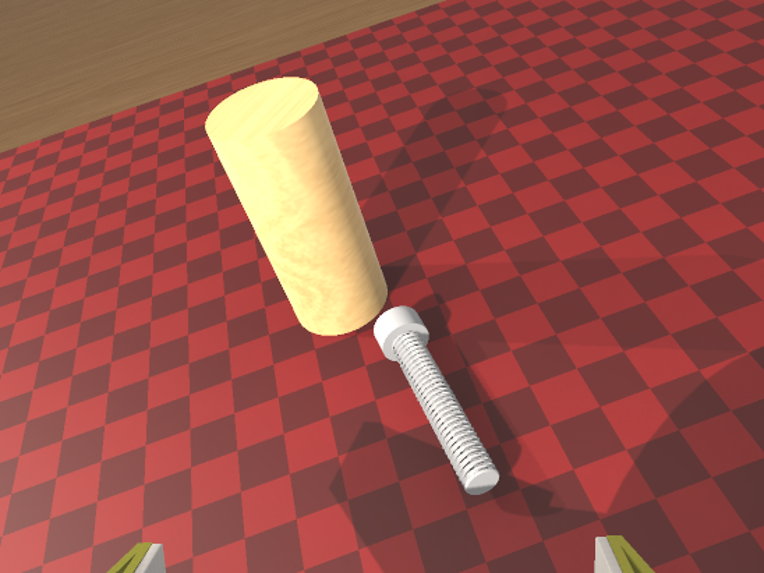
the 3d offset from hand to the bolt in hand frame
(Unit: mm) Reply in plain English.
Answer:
13 millimeters right, 11 millimeters up and 60 millimeters forward in the gripper frame.
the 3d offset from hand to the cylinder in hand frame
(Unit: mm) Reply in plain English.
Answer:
27 millimeters left, 64 millimeters up and 78 millimeters forward in the gripper frame.
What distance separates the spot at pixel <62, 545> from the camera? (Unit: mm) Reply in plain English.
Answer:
Around 202 millimeters.
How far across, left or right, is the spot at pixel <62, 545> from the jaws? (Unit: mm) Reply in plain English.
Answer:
It's 95 millimeters left.
